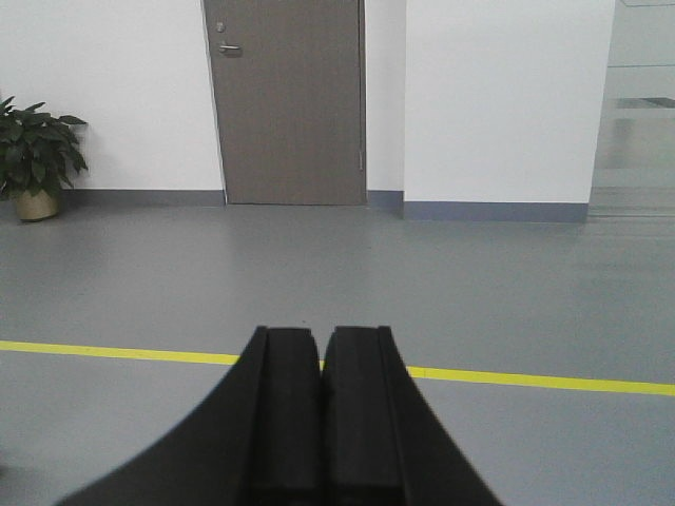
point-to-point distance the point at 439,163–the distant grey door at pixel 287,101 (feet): 3.2
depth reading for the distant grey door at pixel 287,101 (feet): 10.3
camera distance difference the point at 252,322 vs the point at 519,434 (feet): 2.0
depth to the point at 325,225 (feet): 9.8
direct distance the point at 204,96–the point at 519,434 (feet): 8.5
